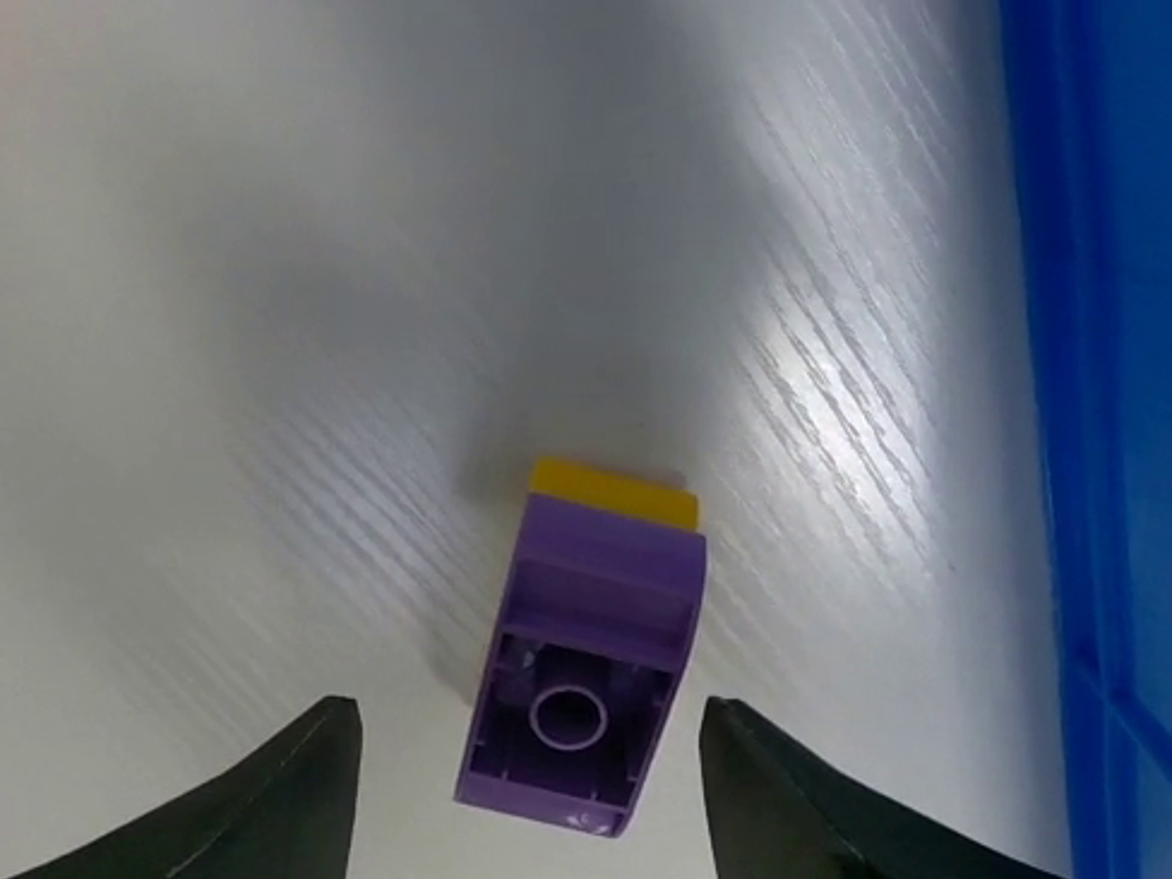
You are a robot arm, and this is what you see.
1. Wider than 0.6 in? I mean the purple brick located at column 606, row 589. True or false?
True
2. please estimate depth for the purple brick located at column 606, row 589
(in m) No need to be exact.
0.15 m
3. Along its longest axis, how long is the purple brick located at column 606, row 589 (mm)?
57 mm
